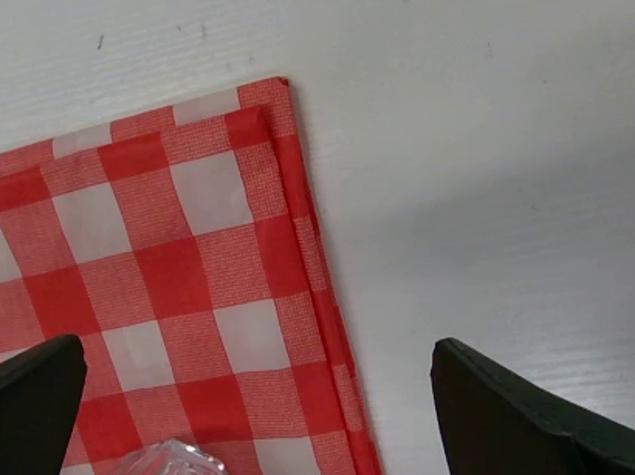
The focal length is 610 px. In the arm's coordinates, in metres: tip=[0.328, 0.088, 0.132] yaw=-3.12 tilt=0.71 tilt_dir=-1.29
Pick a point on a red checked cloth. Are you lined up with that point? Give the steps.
Red checked cloth: at (152, 234)
Where the gripper would land if lowered straight down: (324, 270)
Gap right in the image ~ -0.074 m
Gap up in the image ~ 0.014 m
Image right, in the arm's axes = (cos(yaw), sin(yaw)) = (cos(-3.12), sin(-3.12)) = (-1.000, -0.022)
Image up, in the arm's axes = (-sin(yaw), cos(yaw)) = (0.022, -1.000)
Move = gap right * image right + gap up * image up = -0.074 * (-1.000, -0.022) + 0.014 * (0.022, -1.000) = (0.074, -0.012) m
New position = tip + move = (0.328, 0.088) + (0.074, -0.012) = (0.402, 0.076) m
Length of the move = sqrt(0.074**2 + (-0.012)**2) = 0.075 m
Lined up (within 0.02 m)? 0.075 >= 0.02, so no
